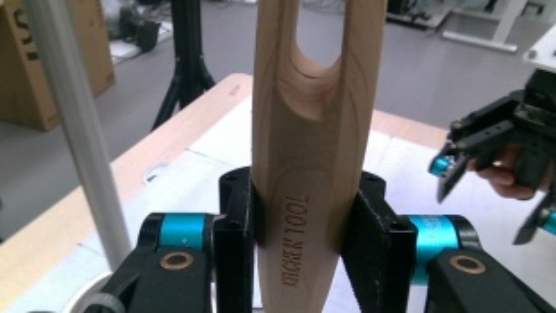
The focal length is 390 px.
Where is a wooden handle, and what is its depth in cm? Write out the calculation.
Position in the image: (311, 99)
Endpoints: (253, 139), (363, 148)
Apparent span = √((363 - 253)² + (148 - 139)²) = 110 px
True span ≈ 2.4 cm
Distance = focal length × true span / apparent span = 390 × 2.4 / 110 = 8.5 cm
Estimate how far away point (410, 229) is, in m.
0.076
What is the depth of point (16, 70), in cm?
144.9
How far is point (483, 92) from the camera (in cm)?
215.0
